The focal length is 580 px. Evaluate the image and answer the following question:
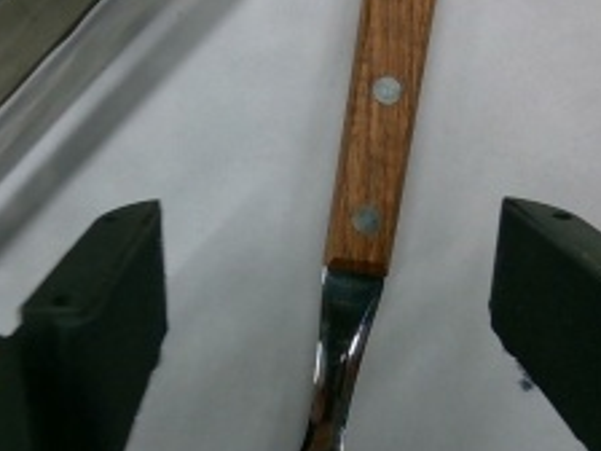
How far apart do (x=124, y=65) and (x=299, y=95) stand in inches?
1.58

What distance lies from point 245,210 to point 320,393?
0.043 metres

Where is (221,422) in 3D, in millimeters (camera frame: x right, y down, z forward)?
(-17, 43, 128)

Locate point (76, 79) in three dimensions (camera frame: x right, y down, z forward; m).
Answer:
(-0.051, -0.033, 0.129)

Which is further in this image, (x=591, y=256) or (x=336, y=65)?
(x=336, y=65)

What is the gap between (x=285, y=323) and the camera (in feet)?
0.424

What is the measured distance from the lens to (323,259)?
121mm

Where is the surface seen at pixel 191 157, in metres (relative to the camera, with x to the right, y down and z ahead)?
(-0.024, -0.015, 0.129)

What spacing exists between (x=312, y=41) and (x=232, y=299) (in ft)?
0.198

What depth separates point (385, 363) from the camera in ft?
0.423

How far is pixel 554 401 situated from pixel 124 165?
0.314 ft

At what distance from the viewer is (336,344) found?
0.124 m

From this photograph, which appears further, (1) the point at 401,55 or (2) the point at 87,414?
(1) the point at 401,55

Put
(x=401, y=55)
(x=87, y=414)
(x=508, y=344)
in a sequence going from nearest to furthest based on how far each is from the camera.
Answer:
(x=87, y=414) → (x=508, y=344) → (x=401, y=55)

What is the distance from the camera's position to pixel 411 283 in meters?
0.129

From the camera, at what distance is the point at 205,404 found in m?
0.128

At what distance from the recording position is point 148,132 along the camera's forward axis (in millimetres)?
129

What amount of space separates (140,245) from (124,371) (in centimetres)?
1.7

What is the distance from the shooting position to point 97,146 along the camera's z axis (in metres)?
0.129

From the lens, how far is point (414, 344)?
0.129 meters

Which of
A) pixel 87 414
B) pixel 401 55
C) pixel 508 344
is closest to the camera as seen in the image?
pixel 87 414

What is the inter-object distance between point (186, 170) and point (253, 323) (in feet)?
0.121

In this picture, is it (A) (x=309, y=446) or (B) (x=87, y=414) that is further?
(A) (x=309, y=446)
